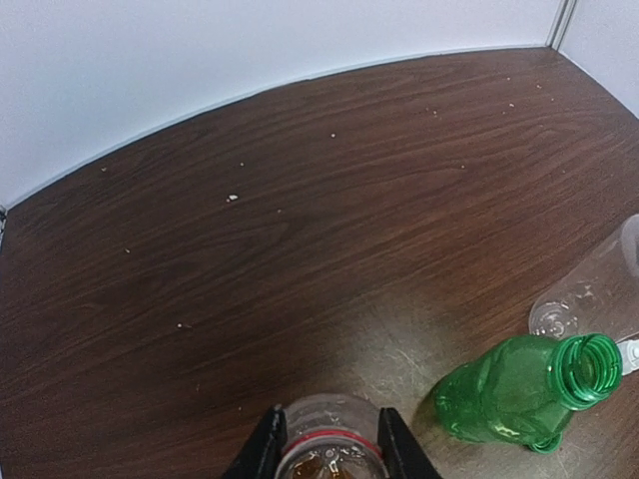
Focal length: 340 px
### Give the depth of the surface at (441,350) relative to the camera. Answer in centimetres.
25.3 centimetres

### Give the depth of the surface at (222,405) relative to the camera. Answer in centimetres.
23.6 centimetres

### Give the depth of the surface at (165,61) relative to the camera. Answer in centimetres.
35.4 centimetres

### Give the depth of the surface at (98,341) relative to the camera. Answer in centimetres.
26.1 centimetres

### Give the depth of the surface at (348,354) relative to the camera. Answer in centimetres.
25.5 centimetres

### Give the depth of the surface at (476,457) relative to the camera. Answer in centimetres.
20.8 centimetres

